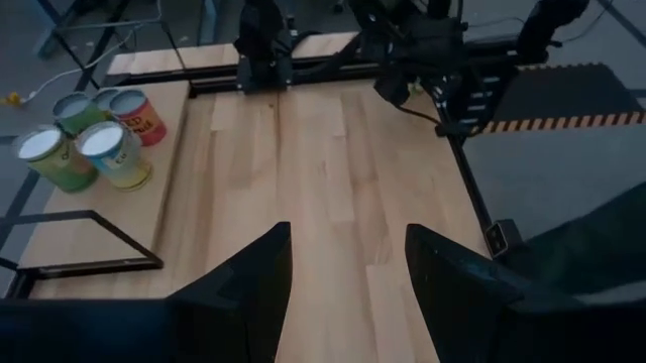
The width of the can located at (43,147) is 64 mm.
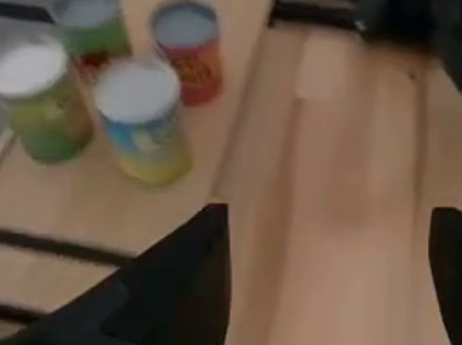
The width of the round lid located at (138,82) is 66 mm.
